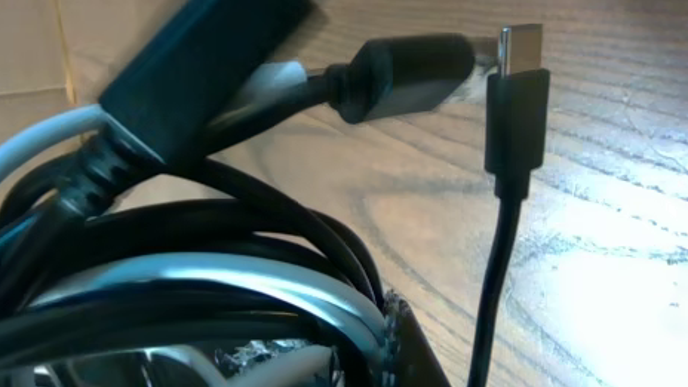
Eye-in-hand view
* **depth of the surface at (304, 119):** 308 millimetres
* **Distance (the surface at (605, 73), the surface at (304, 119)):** 185 millimetres
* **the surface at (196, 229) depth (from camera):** 104 millimetres
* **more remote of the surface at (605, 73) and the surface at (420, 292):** the surface at (420, 292)
